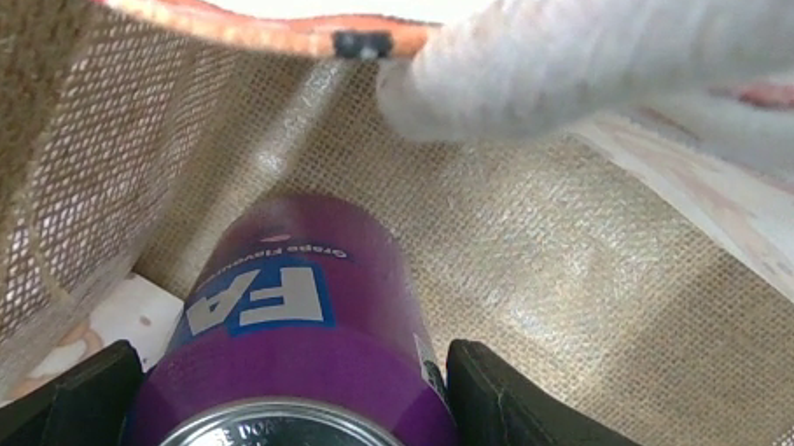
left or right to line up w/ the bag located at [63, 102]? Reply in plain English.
Left, no doubt.
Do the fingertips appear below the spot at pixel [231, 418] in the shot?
No.
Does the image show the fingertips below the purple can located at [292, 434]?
No.
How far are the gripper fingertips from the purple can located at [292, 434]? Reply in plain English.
approx 4.8 centimetres
